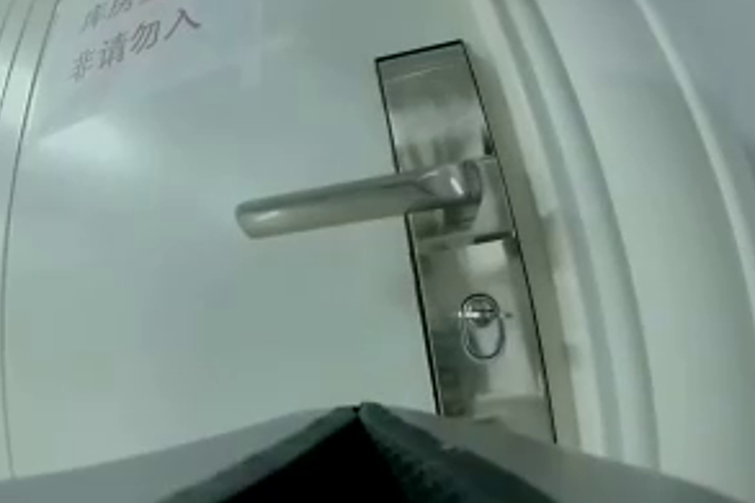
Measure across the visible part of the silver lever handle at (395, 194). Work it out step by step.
Physical span ≈ 12.9 cm
Opposite edges: (239, 219), (481, 181)
Span in the image = √((481 − 239)² + (219 − 181)²) = 245 px
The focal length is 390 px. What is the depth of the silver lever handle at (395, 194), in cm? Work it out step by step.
Distance from the camera = focal length × physical span ÷ span in the image = 390 × 12.9 ÷ 245 = 20.5 cm
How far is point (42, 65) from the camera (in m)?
0.401
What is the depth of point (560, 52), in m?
0.224
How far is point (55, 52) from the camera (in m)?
0.399
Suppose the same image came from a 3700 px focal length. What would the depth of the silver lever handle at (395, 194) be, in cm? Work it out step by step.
Distance from the camera = focal length × physical span ÷ span in the image = 3700 × 12.9 ÷ 245 = 194.8 cm
